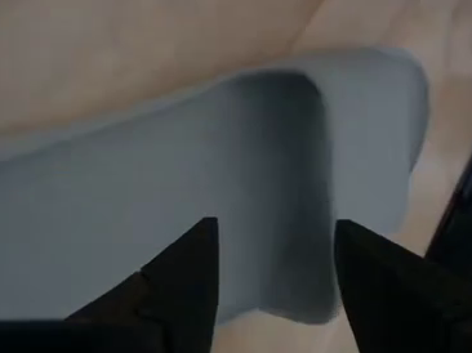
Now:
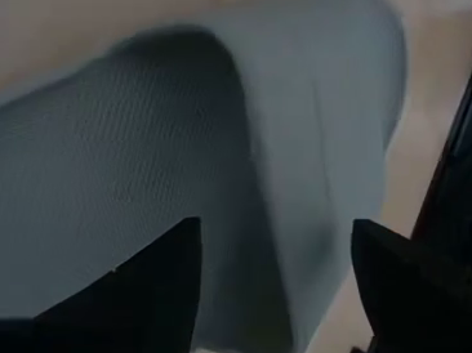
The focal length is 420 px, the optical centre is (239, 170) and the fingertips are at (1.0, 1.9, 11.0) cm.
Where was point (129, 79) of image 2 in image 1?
[237, 103]
